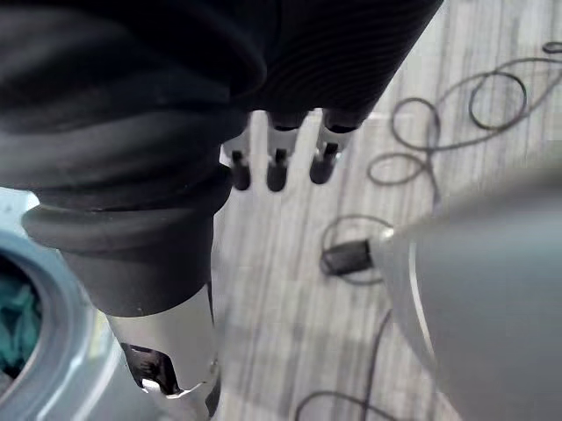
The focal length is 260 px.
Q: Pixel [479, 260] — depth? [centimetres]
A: about 15.4 cm
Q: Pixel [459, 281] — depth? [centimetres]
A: about 16.2 cm
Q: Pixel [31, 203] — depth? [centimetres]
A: about 37.4 cm
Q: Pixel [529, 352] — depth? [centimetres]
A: about 13.5 cm
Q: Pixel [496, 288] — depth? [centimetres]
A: about 14.7 cm
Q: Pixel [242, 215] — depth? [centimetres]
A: about 71.8 cm
